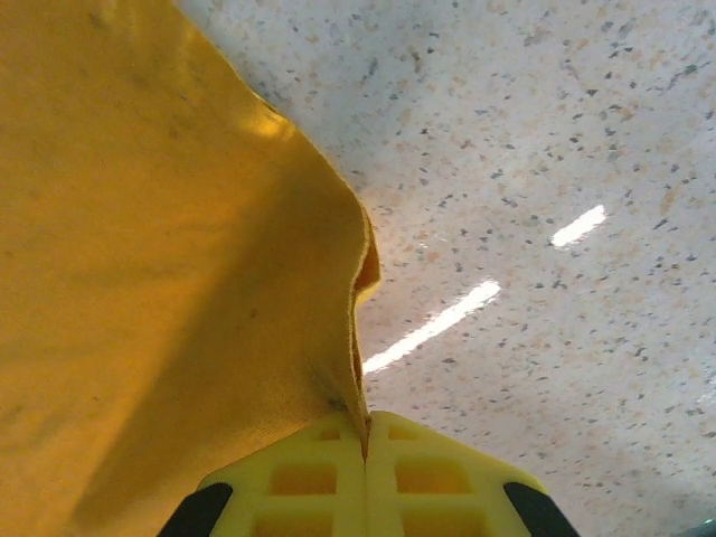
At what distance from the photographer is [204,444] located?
7.07 inches

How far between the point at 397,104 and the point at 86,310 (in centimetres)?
13.5

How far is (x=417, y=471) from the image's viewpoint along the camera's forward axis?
0.232ft

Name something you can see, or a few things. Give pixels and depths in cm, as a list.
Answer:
- shirt [145, 280]: 15.7 cm

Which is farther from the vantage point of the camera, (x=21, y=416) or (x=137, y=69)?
(x=21, y=416)

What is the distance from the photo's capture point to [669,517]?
0.659 feet

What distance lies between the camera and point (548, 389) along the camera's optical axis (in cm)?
17.3

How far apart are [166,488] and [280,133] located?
16.0 centimetres

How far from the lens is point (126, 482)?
0.641ft

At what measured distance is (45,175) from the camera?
0.14 metres

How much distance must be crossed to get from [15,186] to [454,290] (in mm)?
153

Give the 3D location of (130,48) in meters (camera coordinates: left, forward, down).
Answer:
(0.066, 0.125, -0.064)

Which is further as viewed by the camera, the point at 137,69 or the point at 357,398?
the point at 137,69

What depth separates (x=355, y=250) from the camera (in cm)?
14.1

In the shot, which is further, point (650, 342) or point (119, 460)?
point (119, 460)

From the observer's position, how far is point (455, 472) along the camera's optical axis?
6.9 centimetres

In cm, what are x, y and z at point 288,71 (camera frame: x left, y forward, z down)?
(2.1, 12.8, -5.9)

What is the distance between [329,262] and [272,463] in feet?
0.27
